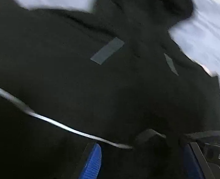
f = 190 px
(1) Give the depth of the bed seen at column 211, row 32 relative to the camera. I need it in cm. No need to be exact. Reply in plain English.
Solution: The distance from the camera to the bed seen at column 211, row 32 is 60 cm.
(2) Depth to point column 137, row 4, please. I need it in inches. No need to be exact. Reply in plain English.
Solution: From the viewpoint of this photo, point column 137, row 4 is 14 in away.
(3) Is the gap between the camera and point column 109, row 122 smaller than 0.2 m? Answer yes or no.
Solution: No.
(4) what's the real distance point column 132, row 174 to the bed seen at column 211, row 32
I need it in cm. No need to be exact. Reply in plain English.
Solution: The 3D distance between point column 132, row 174 and the bed seen at column 211, row 32 comes to 59 cm.
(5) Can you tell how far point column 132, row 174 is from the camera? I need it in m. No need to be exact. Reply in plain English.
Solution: The depth of point column 132, row 174 is 0.23 m.
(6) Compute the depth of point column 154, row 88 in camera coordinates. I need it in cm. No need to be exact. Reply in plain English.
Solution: Along the camera's viewing axis, point column 154, row 88 is 31 cm out.
